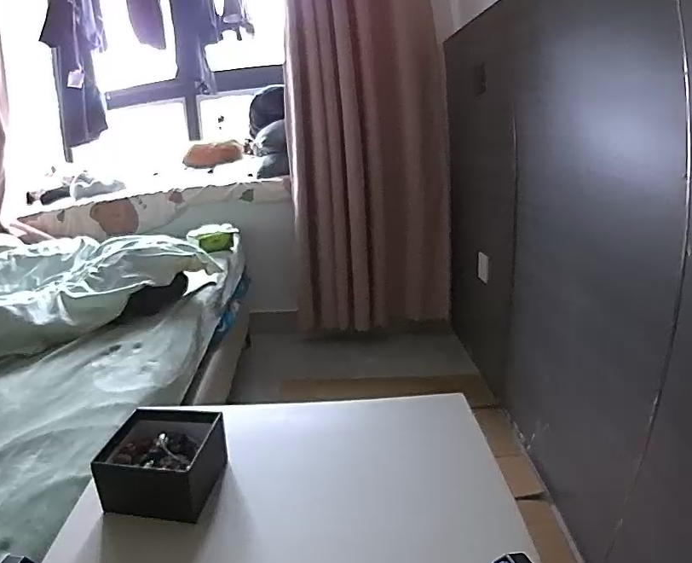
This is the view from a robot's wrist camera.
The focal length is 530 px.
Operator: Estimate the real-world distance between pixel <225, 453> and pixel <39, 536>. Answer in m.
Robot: Roughly 0.215 metres.
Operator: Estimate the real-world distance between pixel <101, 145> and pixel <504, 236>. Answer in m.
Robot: Roughly 2.369 metres.
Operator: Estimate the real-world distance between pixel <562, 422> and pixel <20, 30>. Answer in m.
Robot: Roughly 2.807 metres.
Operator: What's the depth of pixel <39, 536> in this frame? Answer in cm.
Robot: About 39.1 centimetres from the camera.
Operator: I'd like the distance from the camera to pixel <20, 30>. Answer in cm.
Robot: I'd say 208.0 centimetres.
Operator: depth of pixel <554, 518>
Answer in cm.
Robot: Looks like 101.1 centimetres.
